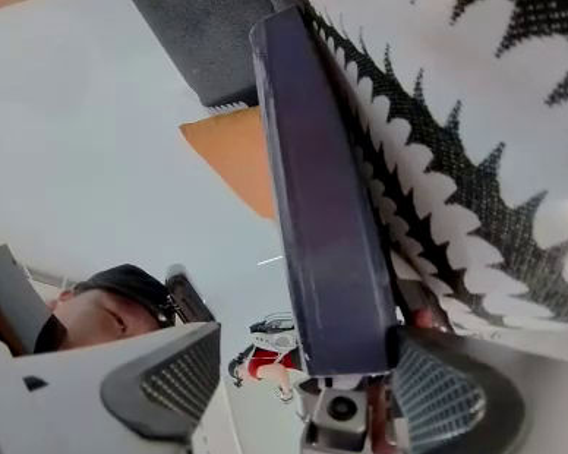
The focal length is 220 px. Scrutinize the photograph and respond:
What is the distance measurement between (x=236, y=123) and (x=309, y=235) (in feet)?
1.593

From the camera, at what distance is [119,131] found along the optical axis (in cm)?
61.0

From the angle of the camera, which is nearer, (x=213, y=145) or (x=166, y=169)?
(x=213, y=145)

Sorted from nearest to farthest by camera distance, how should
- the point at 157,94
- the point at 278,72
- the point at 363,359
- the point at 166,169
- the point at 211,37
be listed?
the point at 363,359 → the point at 278,72 → the point at 211,37 → the point at 157,94 → the point at 166,169

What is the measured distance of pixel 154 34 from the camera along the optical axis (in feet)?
1.254

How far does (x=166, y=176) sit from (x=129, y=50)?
1.637 ft

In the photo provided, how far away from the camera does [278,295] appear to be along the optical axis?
2.956 metres

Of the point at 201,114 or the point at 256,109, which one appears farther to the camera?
the point at 201,114

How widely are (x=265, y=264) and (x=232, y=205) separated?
0.998 metres

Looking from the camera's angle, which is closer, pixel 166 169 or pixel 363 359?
pixel 363 359

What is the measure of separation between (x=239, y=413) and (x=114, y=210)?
3.222 metres

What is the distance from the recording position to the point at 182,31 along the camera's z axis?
1.196 ft

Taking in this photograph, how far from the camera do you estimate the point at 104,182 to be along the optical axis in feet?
2.507

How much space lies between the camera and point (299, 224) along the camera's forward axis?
0.344 ft

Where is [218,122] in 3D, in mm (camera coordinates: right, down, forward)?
(-167, -260, 518)

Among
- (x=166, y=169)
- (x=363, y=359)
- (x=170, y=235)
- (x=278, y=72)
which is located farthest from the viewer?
(x=170, y=235)

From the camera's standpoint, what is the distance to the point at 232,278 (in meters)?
2.167

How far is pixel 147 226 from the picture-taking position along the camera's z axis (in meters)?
1.094

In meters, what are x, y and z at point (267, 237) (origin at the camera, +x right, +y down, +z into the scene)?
(-0.119, 0.078, 1.563)

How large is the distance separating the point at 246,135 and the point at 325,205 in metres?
0.465

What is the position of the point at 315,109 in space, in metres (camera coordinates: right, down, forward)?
(0.016, -0.062, 0.107)

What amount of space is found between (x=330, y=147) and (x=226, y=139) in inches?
19.37

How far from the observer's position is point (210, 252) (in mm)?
1539
